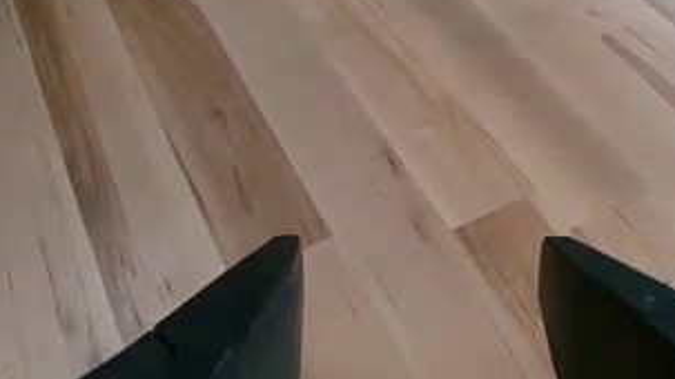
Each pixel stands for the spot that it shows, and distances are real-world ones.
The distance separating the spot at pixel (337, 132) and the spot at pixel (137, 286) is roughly 11.1 cm.
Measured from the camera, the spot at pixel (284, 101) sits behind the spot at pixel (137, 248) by 4.9 cm.
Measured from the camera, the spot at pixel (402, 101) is 34.3 cm away.
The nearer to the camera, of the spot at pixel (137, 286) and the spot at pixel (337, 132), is the spot at pixel (137, 286).
